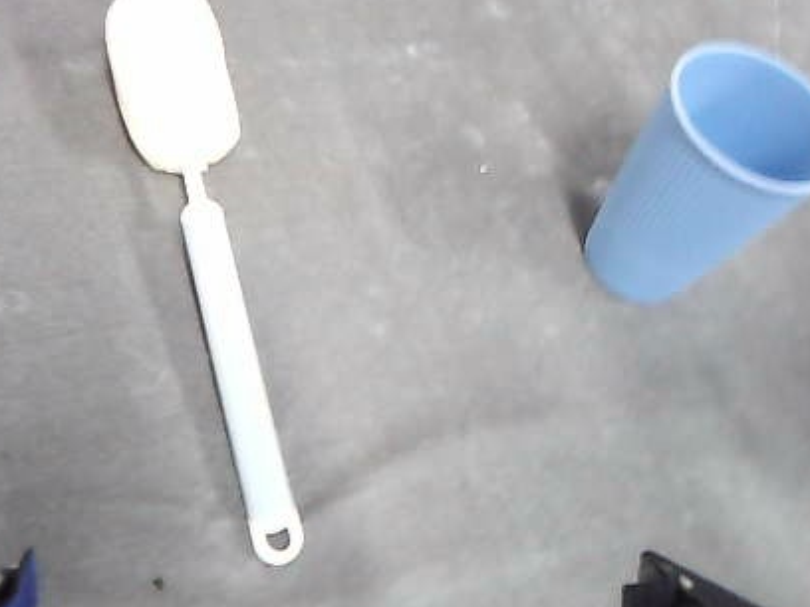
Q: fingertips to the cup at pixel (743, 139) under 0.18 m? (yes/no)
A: no
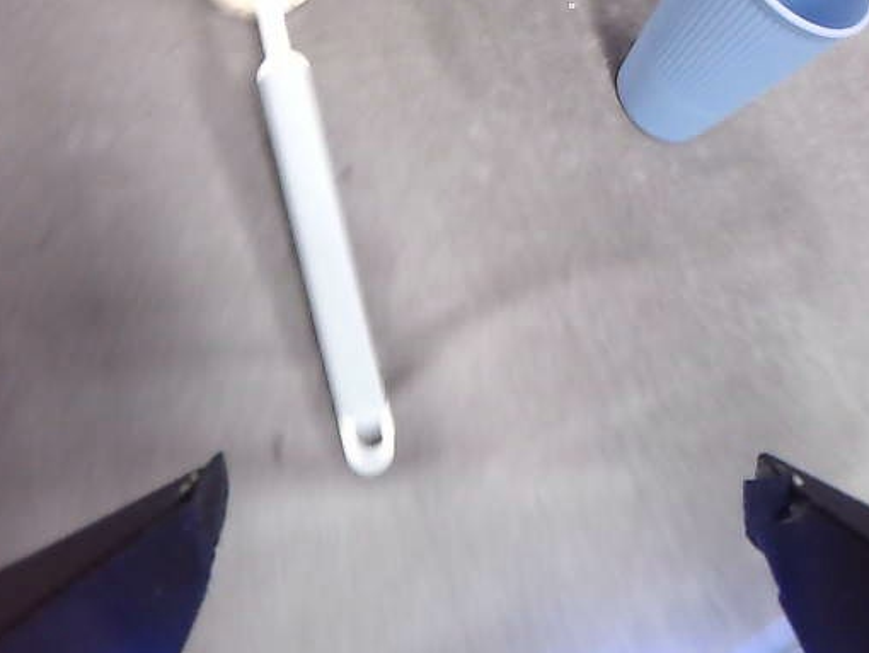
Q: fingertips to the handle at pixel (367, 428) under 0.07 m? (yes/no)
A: no
